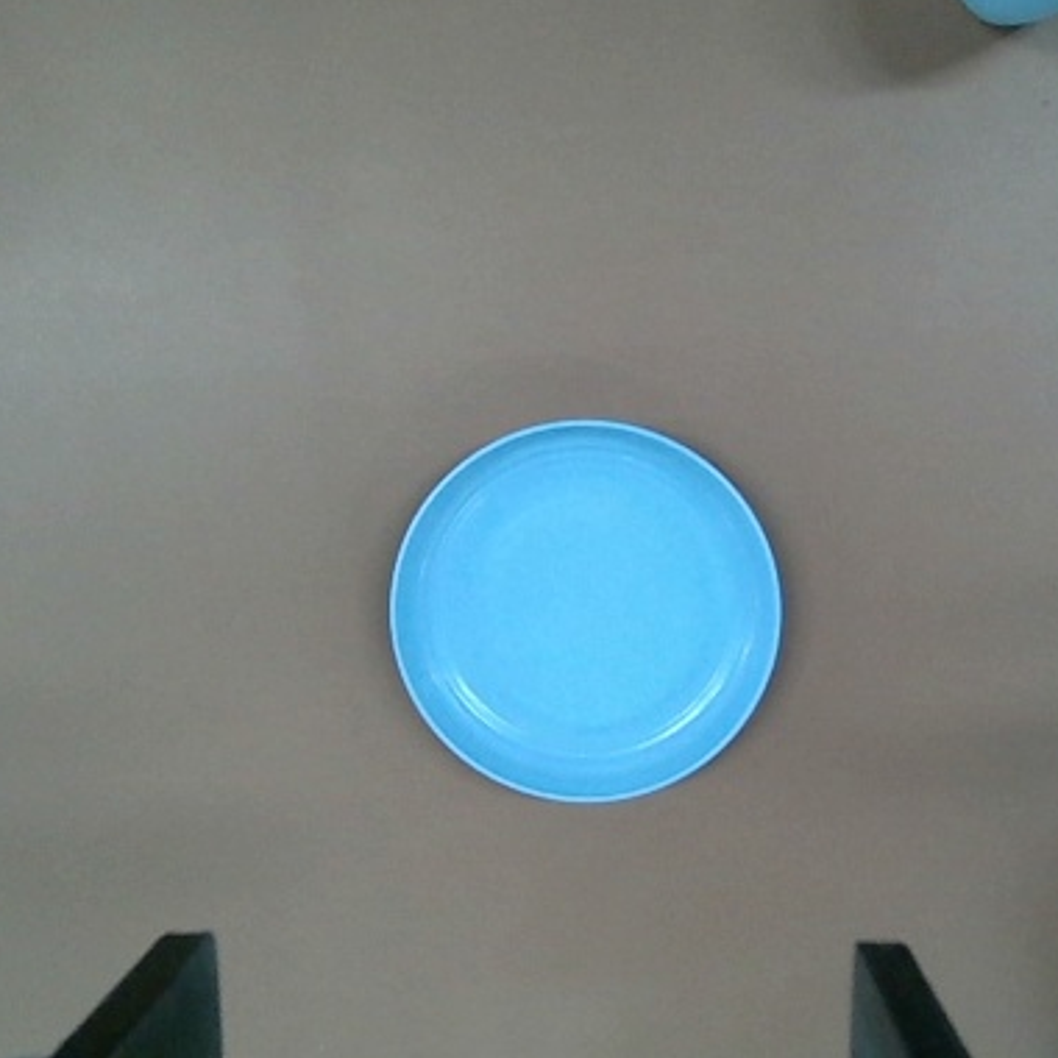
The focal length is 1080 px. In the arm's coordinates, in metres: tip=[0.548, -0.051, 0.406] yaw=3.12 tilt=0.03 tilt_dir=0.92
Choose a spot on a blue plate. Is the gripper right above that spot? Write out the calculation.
Blue plate: pixel (588, 597)
Spot straight below the gripper: (603, 580)
Gap right in the image ~ -0.008 m
Gap up in the image ~ -0.008 m
Image right, in the arm's axes = (cos(yaw), sin(yaw)) = (cos(3.12), sin(3.12)) = (-1.000, 0.022)
Image up, in the arm's axes = (-sin(yaw), cos(yaw)) = (-0.022, -1.000)
Move = gap right * image right + gap up * image up = -0.008 * (-1.000, 0.022) + (-0.008) * (-0.022, -1.000) = (0.008, 0.008) m
New position = tip + move = (0.548, -0.051) + (0.008, 0.008) = (0.556, -0.043) m
Length of the move = sqrt(0.008**2 + 0.008**2) = 0.011 m
Lined up (within 0.02 m)? 0.011 < 0.02, so yes
